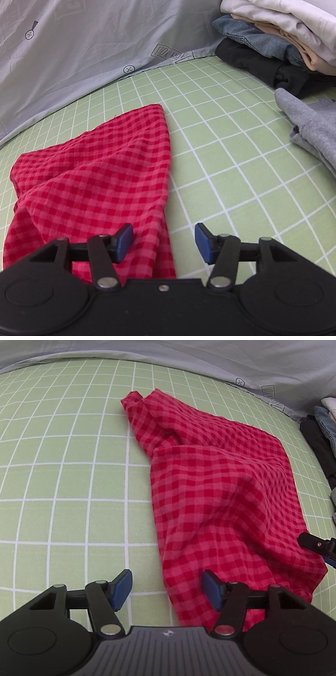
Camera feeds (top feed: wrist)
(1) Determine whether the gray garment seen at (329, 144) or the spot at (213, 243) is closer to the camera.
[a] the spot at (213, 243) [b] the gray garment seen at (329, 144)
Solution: [a] the spot at (213, 243)
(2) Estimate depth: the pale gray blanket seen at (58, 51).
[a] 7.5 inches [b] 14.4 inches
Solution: [b] 14.4 inches
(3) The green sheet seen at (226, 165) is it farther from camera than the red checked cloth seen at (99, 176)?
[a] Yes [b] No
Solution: [a] Yes
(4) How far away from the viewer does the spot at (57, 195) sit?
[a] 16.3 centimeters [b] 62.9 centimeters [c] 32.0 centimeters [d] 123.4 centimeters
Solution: [a] 16.3 centimeters
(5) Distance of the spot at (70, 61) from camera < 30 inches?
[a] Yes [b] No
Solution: [a] Yes
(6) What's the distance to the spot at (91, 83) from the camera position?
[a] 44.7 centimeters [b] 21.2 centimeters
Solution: [a] 44.7 centimeters
